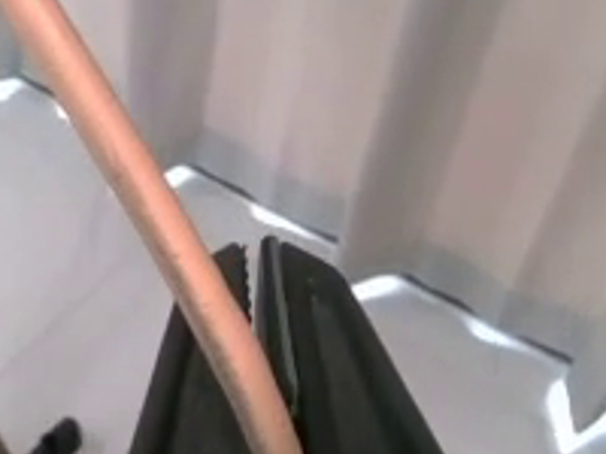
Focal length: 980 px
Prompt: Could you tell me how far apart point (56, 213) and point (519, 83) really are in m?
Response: 0.76 meters

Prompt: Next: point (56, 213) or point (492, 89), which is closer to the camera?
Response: Point (492, 89)

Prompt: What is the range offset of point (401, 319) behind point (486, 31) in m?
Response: 0.26 meters

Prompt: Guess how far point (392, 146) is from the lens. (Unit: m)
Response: 1.42 meters

